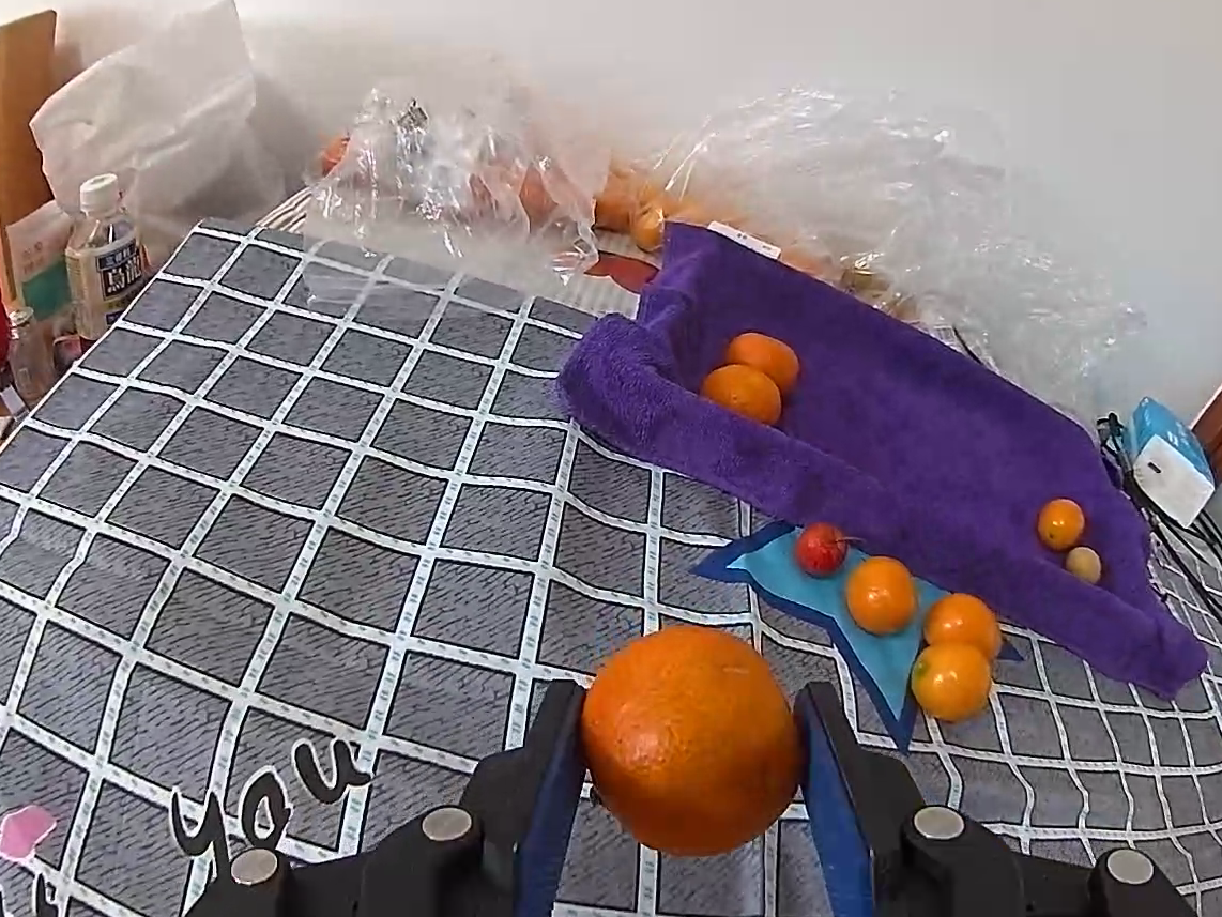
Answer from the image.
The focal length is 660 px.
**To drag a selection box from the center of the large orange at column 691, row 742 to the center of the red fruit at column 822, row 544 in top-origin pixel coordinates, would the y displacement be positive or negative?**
Negative.

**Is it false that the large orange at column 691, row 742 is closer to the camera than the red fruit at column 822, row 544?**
No.

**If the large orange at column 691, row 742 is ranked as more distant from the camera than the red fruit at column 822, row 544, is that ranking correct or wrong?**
Wrong.

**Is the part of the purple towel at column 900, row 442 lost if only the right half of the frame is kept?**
No.

